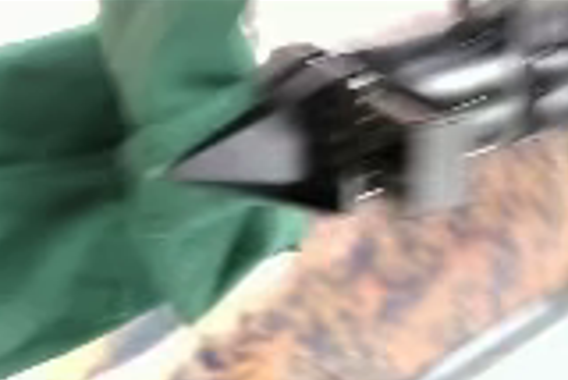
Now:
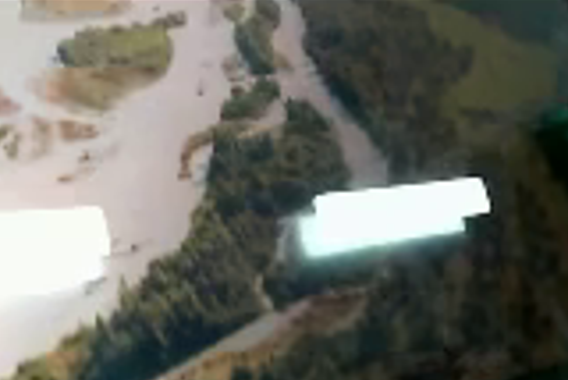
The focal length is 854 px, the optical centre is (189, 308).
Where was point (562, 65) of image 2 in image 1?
out of view
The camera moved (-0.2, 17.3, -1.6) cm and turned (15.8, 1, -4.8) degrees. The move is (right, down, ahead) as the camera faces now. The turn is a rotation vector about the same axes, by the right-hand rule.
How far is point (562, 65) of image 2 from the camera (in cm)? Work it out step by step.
Match in image 1: out of view, so can't triangulate
Depth ≈ 90.3 cm
